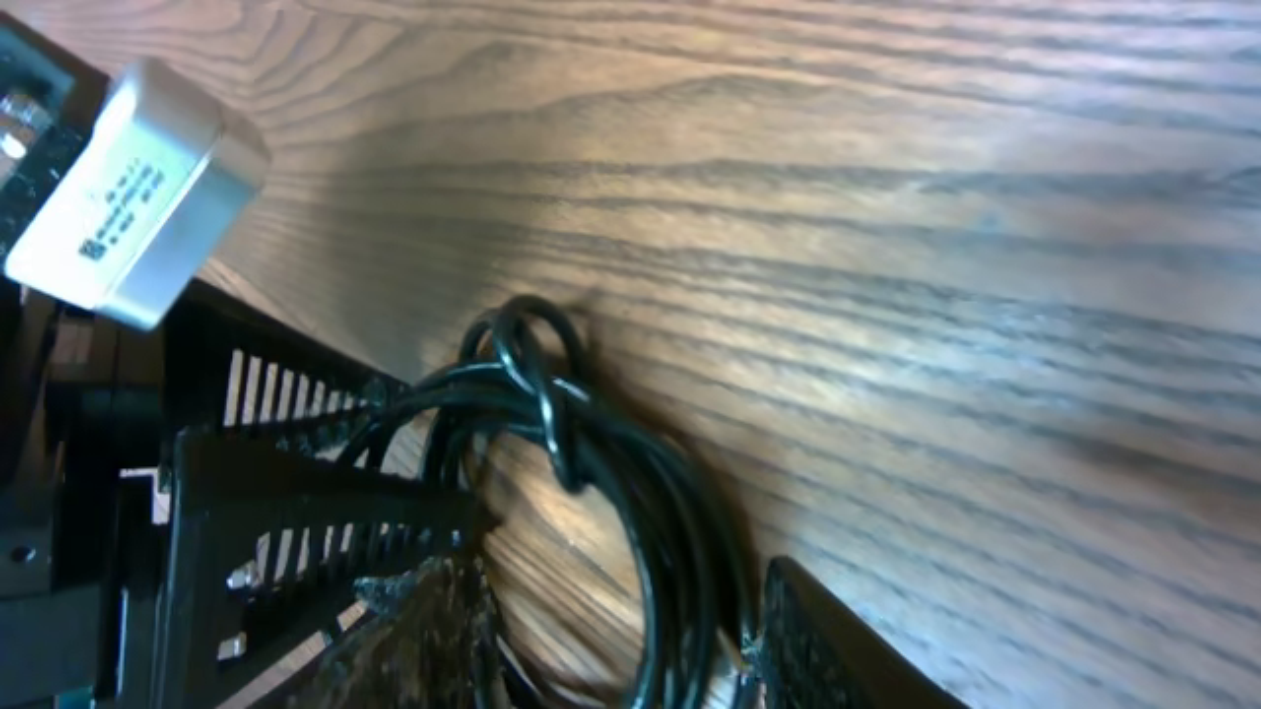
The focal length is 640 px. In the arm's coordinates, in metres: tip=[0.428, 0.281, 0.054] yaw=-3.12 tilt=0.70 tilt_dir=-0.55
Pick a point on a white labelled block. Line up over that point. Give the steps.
White labelled block: at (129, 188)
Spot straight below the gripper: (780, 492)
Gap right in the picture ≈ -0.085 m
Gap up in the picture ≈ 0.062 m
Picture right, in the arm's axes = (cos(yaw), sin(yaw)) = (cos(-3.12), sin(-3.12)) = (-1.000, -0.022)
Picture up, in the arm's axes = (-sin(yaw), cos(yaw)) = (0.022, -1.000)
Move = gap right × picture right + gap up × picture up = -0.085 × (-1.000, -0.022) + 0.062 × (0.022, -1.000) = (0.086, -0.060) m
Goal = tip + move = (0.428, 0.281) + (0.086, -0.060) = (0.514, 0.221) m
Length of the move = √(0.086² + (-0.060)²) = 0.105 m
Lined up already (within 0.02 m)? 0.105 ≥ 0.02, so no
